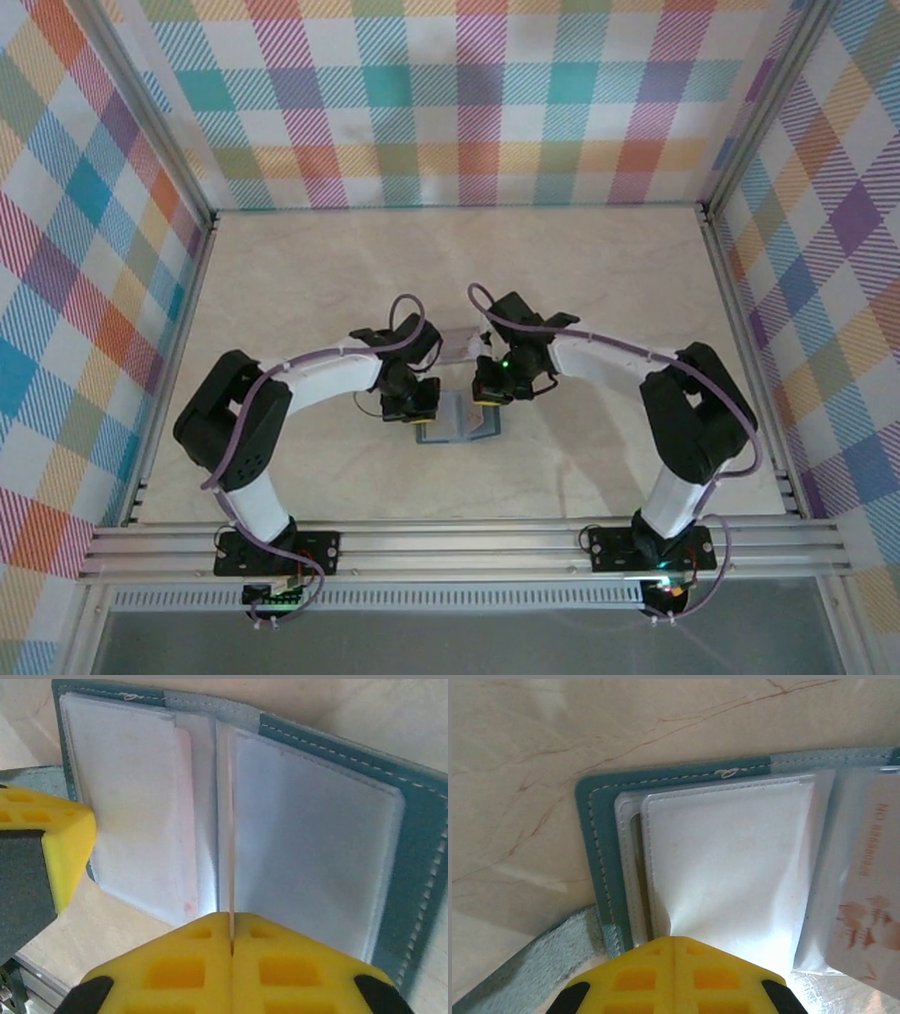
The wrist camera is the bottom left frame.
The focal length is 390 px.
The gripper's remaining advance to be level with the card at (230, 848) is 0.039 metres.
